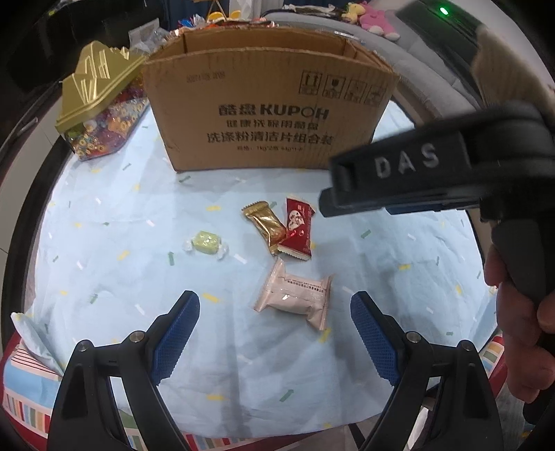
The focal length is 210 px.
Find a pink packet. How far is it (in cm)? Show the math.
Location: (291, 293)
Endpoints: (264, 283), (328, 303)
Size in pixels = sqrt((328 - 264)^2 + (303 - 283)^2) = 67 px
Physical size: about 5.6 cm
Depth = focal length * physical size / size in pixels = 210 * 5.6 / 67 = 17.6 cm
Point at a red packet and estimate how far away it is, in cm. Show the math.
Location: (295, 245)
Endpoints: (293, 256), (303, 201)
Size in pixels = sqrt((303 - 293)^2 + (256 - 201)^2) = 56 px
Physical size: about 5.7 cm
Depth = focal length * physical size / size in pixels = 210 * 5.7 / 56 = 21.4 cm
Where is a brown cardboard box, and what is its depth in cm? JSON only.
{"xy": [243, 98], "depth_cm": 15.8}
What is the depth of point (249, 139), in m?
0.205
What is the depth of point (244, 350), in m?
0.167
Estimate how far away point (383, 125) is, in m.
0.330
